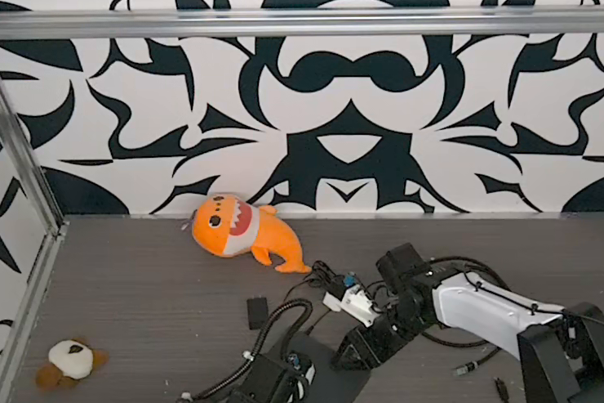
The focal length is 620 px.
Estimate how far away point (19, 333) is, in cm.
112.4
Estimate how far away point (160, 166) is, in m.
1.19
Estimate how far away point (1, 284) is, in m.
1.12
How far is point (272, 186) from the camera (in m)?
1.24
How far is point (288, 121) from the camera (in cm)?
112.6
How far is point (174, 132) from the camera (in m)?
1.14
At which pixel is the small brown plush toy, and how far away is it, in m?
(69, 359), 0.992 m
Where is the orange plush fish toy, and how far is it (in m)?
(227, 226), 1.109 m
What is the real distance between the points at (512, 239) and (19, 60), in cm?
96.2
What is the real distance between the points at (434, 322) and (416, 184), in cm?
49.7
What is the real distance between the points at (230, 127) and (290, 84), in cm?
13.9
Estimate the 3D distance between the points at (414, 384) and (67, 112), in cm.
77.5
